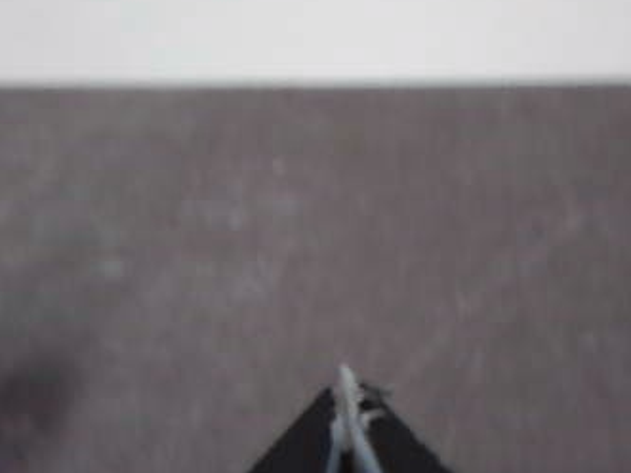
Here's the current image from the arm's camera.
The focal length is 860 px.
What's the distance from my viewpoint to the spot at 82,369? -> around 40.7 centimeters
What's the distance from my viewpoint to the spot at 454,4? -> around 72.0 centimeters
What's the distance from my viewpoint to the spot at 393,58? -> around 74.7 centimeters
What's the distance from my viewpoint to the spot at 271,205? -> around 55.1 centimeters
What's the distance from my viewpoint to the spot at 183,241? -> around 51.2 centimeters
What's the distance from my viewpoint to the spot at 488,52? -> around 73.7 centimeters
